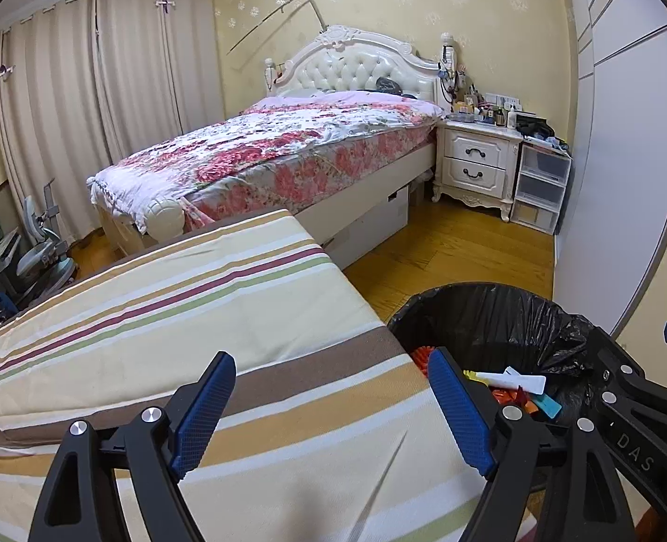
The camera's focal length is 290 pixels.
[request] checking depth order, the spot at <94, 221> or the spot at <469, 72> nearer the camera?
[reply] Closer: the spot at <469, 72>
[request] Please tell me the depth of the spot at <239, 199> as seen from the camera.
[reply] Around 27.2 inches.
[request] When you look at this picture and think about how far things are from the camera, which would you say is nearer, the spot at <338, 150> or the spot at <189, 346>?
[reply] The nearer one is the spot at <189, 346>.
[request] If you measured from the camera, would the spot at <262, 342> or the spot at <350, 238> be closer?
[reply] The nearer one is the spot at <262, 342>.
